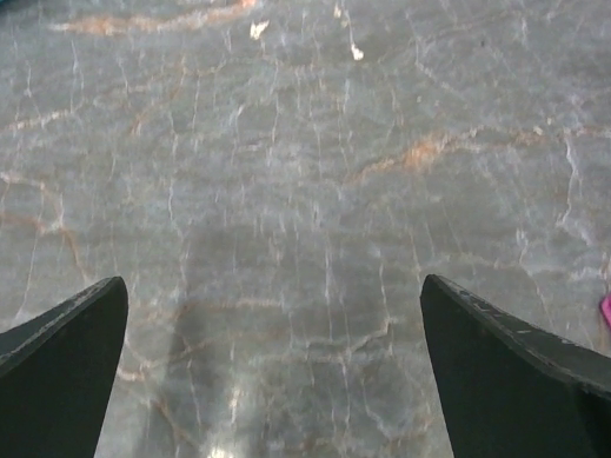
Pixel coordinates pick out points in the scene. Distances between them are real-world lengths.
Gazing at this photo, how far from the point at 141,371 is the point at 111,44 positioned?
5.95 inches

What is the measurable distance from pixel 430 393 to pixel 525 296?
0.053 metres

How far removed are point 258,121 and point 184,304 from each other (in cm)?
8.4

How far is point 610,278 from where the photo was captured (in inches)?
7.90

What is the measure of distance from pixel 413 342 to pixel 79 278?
5.25 inches

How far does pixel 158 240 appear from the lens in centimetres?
20.5

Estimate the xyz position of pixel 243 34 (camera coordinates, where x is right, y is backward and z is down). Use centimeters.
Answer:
(-2.9, -23.6, -9.1)

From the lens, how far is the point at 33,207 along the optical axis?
21.0cm

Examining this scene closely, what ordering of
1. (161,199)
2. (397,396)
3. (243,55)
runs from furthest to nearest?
(243,55) → (161,199) → (397,396)

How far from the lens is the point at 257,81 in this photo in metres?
0.228

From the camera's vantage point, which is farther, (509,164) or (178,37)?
(178,37)

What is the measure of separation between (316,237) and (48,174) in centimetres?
11.8

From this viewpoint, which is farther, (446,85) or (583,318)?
(446,85)

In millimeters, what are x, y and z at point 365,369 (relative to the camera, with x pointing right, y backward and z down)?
(22, -190, 52)

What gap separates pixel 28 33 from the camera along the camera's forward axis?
0.237m

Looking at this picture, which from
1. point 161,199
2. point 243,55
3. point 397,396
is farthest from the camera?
point 243,55

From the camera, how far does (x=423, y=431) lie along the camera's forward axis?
0.602 ft

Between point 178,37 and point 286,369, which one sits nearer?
point 286,369

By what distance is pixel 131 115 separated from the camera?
22.3cm

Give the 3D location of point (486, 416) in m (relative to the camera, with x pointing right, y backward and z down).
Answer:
(0.037, -0.105, 0.038)

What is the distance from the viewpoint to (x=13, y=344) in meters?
0.093

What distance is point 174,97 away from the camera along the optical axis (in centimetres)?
22.6

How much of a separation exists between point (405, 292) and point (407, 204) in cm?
3.7
